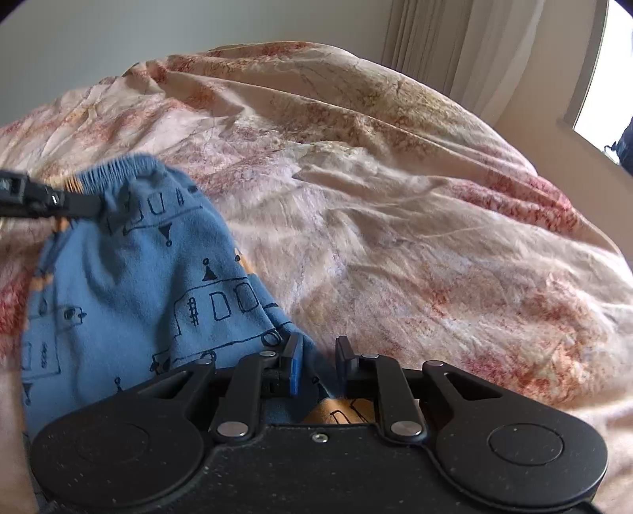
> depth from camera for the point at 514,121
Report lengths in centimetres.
112.9 cm
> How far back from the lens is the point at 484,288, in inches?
7.2 in
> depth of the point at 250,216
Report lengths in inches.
8.7 in
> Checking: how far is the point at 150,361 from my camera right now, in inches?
5.2 in
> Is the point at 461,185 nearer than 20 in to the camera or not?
yes
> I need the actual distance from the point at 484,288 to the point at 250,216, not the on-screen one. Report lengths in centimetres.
18.0 cm
